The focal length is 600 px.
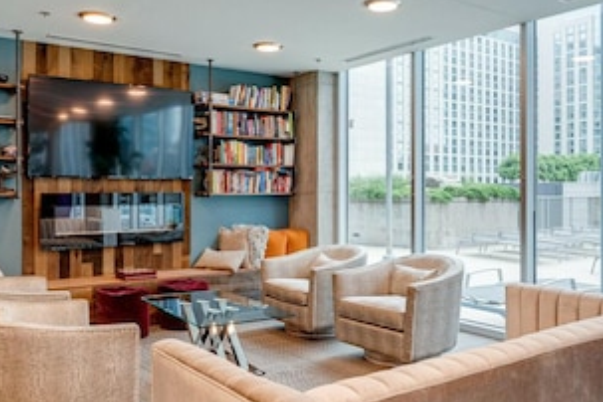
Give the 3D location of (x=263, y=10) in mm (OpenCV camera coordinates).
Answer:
(-285, -1448, 4537)

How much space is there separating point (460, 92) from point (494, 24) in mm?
896

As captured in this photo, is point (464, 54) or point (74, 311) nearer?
point (74, 311)

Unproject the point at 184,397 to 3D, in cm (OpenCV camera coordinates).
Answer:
(-36, 60, 186)

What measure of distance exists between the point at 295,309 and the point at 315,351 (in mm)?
412

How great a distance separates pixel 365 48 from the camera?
571 centimetres

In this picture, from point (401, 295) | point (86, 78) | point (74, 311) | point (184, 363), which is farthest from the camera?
point (86, 78)

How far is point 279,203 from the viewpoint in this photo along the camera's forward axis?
7.12 m

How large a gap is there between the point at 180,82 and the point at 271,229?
6.43 feet

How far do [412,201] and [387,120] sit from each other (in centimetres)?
97

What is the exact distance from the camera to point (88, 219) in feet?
19.0

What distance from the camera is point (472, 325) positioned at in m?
5.30

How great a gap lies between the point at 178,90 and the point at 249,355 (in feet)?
9.80

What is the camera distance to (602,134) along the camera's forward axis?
4.50 m

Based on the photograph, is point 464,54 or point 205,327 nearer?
point 205,327

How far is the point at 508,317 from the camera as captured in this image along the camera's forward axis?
337 centimetres

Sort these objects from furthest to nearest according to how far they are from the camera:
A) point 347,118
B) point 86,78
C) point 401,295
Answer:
point 347,118 > point 86,78 > point 401,295

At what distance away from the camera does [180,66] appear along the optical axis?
6.31 metres

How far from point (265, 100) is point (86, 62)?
1924 mm

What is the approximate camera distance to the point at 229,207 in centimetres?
671

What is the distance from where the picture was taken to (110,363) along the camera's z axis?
287 cm

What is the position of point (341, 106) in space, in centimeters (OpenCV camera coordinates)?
(46, -110, 688)

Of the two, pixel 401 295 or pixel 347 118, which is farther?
pixel 347 118
